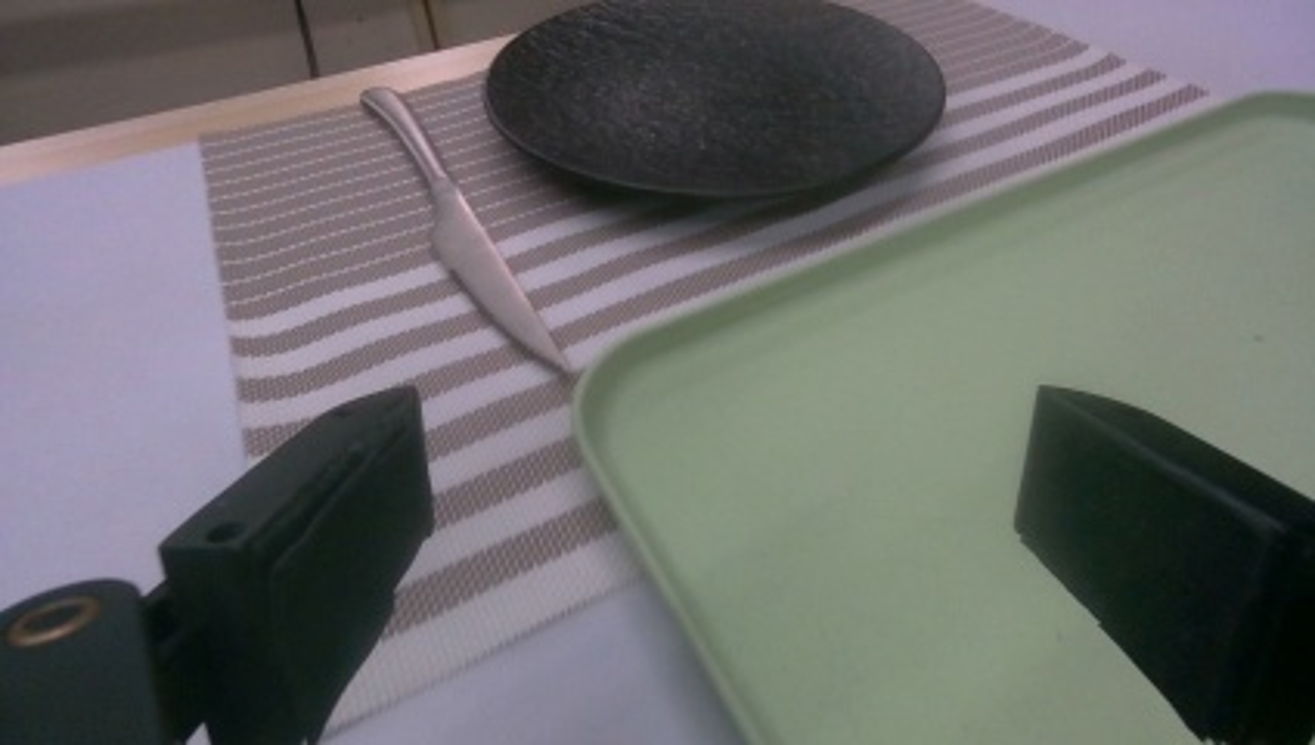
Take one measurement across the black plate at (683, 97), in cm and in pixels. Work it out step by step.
Real size ≈ 19.7 cm
Edge pixels: (488, 97), (944, 97)
Apparent size = 944 - 488 = 456 px
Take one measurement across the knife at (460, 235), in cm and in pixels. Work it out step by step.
Real size ≈ 2.0 cm
Edge pixels: (434, 252), (479, 224)
Apparent size = √((479 - 434)² + (252 - 224)²) = 53 px
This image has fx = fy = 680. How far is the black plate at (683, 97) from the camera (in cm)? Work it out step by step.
Depth = focal length · real size / apparent size = 680 · 19.7 / 456 = 29.4 cm
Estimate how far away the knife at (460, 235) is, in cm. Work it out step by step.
Depth = focal length · real size / apparent size = 680 · 2.0 / 53 = 25.7 cm
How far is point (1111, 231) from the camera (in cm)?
25.7
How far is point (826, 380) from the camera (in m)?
0.209
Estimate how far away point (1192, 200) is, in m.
0.271
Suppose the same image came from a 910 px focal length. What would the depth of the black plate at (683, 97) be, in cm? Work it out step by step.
Depth = focal length · real size / apparent size = 910 · 19.7 / 456 = 39.3 cm
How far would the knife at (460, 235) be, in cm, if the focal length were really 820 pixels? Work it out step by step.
Depth = focal length · real size / apparent size = 820 · 2.0 / 53 = 30.9 cm
